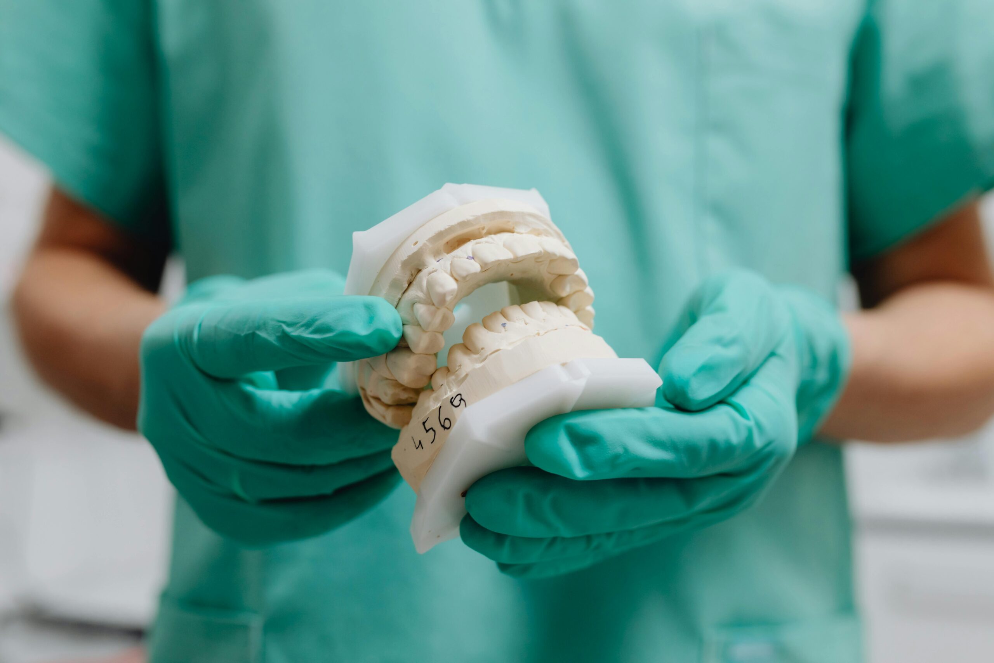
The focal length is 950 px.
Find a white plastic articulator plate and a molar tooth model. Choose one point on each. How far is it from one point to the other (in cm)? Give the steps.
White plastic articulator plate: pixel (510, 427), depth ≈ 26.8 cm
Molar tooth model: pixel (491, 348), depth ≈ 28.0 cm
Gap in the image plane ≈ 2.3 cm
Depth gap = 28.0 - 26.8 = 1.2 cm
Total distance = √(gap in the image plane² + depth gap²) = √(2.3² + 1.2²) = 2.6 cm
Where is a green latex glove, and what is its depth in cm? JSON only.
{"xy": [672, 444], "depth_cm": 28.3}
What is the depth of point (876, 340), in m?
0.410
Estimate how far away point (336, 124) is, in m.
0.384
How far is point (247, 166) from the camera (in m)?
0.397
